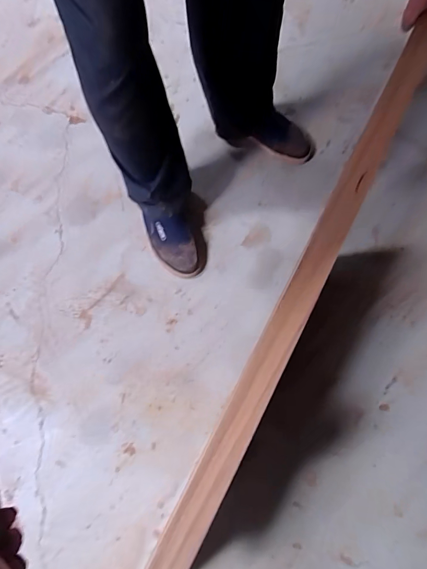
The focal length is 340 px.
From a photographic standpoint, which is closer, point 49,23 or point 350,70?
point 350,70

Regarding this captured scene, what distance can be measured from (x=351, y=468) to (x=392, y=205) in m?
0.608

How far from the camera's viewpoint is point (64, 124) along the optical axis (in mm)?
974

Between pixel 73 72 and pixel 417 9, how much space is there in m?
0.893

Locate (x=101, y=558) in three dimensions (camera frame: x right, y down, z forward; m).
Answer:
(-0.216, 0.529, 0.611)

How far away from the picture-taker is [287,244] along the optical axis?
824mm

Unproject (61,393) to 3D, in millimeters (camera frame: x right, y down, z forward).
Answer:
(-334, 245, 732)

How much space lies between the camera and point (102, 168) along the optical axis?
0.918 meters

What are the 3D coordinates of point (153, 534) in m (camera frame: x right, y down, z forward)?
(-0.117, 0.485, 0.619)

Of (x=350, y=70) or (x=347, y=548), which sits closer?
(x=347, y=548)

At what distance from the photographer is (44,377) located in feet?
2.429

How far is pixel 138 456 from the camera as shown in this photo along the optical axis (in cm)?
67.9

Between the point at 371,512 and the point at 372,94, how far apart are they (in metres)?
1.012

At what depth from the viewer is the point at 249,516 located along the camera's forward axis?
637 mm

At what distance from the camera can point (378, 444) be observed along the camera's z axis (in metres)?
0.661

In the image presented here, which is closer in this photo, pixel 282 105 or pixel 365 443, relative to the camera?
pixel 365 443

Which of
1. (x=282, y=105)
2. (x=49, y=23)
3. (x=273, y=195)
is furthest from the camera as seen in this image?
(x=49, y=23)

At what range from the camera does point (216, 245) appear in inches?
32.79

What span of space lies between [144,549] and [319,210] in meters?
0.821

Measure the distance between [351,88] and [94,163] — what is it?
0.718 meters

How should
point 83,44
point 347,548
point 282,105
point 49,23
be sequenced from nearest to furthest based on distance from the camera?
point 83,44 → point 347,548 → point 282,105 → point 49,23

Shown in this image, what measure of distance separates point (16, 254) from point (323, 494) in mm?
867

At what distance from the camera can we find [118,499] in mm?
652
